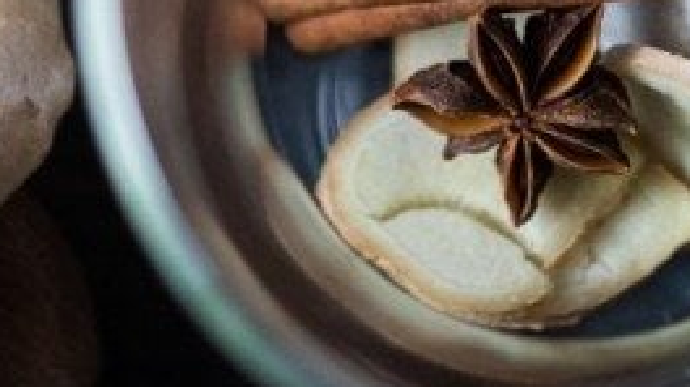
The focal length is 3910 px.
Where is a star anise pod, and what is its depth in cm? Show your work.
Position in the image: (526, 100)
Endpoints: (398, 84), (631, 116)
Size in pixels = √((631 − 398)² + (116 − 84)²) = 235 px
Physical size ≈ 2.8 cm
Distance = focal length × physical size / size in pixels = 3910 × 2.8 / 235 = 46.6 cm
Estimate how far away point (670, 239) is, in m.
0.463
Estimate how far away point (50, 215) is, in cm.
49.9
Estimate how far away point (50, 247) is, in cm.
48.6
